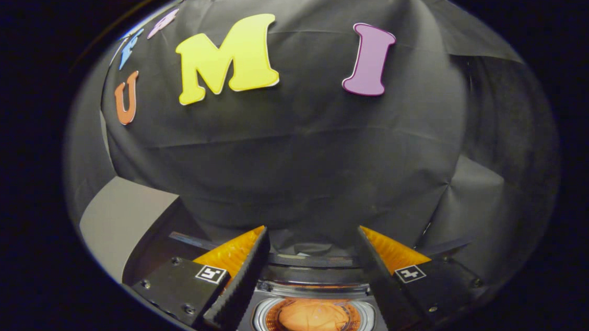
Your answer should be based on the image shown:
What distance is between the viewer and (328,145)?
1.784 feet

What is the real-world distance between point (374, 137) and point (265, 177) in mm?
424

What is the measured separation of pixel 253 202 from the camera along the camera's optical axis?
735mm

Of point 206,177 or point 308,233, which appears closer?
point 206,177

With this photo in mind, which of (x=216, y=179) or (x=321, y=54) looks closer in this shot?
(x=321, y=54)

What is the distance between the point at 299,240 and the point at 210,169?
0.714 m

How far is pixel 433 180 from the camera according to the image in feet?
1.365

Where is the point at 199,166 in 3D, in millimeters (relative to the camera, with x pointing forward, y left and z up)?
(624, 399, -2)

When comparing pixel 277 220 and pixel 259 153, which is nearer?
pixel 259 153

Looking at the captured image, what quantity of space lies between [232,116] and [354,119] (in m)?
0.387

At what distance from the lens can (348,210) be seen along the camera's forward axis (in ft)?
2.296

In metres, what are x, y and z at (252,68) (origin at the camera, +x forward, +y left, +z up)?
(0.394, 0.130, 0.316)

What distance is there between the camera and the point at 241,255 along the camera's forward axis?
0.314 ft

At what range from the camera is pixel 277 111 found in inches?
18.92

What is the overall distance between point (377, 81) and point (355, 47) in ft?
0.454

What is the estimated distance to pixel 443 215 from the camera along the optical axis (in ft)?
1.258

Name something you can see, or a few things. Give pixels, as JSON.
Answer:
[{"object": "dark raised panel", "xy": [309, 260]}, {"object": "clothes", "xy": [313, 317]}]

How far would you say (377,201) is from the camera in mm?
608
